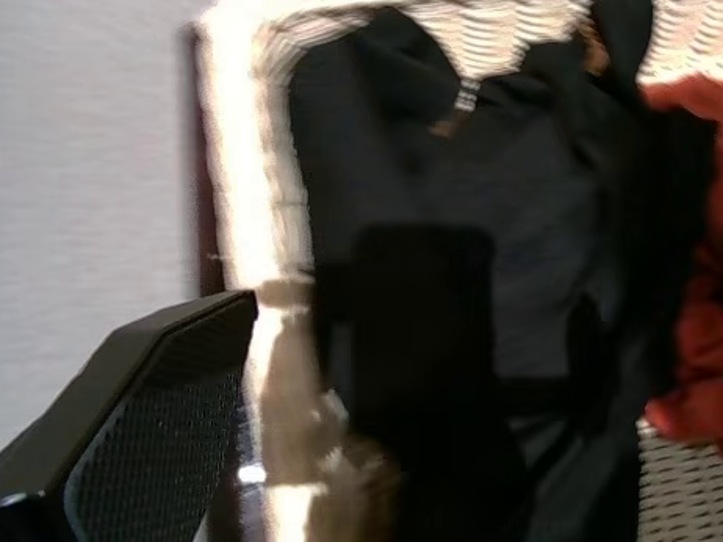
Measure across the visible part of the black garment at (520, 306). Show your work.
Actual size: about 16.0 cm
Opposite edges: (317, 331), (683, 287)
Size in pixels = sqrt((683 - 317)^2 + (331 - 287)^2) = 369 px
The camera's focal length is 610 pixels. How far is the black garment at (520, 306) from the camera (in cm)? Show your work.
Depth = focal length * actual size / size in pixels = 610 * 16.0 / 369 = 26.4 cm
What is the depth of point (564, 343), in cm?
25.1
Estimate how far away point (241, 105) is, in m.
0.235
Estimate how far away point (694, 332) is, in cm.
27.5
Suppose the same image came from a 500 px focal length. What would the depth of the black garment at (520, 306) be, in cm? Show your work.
Depth = focal length * actual size / size in pixels = 500 * 16.0 / 369 = 21.7 cm
